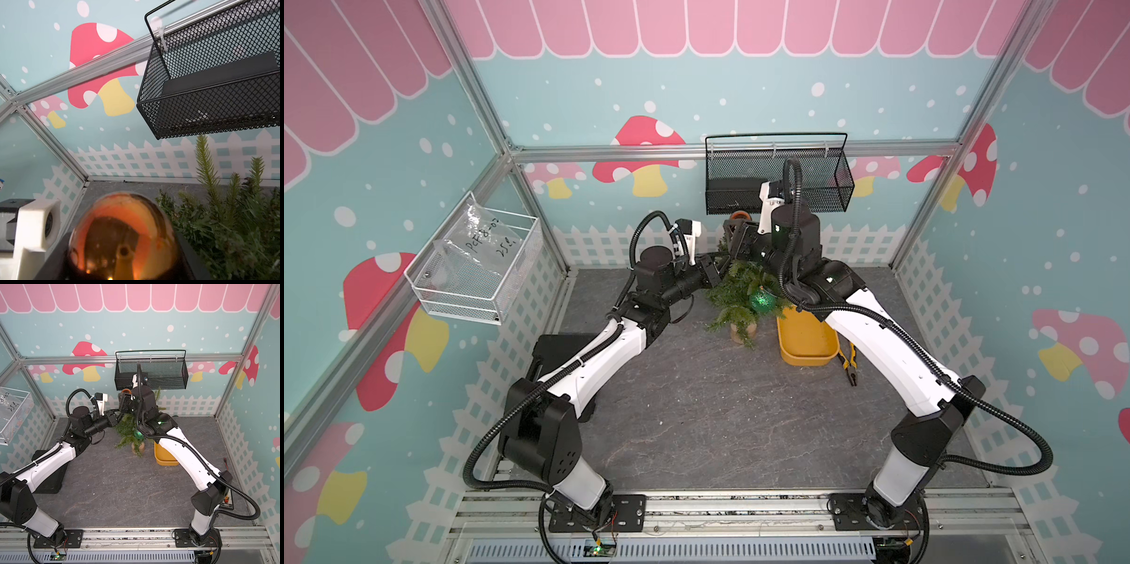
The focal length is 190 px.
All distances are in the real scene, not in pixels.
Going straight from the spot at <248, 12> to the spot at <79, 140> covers 595 millimetres.
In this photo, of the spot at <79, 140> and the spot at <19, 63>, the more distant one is the spot at <79, 140>.
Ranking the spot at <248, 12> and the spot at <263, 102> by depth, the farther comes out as the spot at <248, 12>.
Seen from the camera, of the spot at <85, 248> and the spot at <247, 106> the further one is the spot at <247, 106>.
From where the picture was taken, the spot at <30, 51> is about 485 millimetres away.
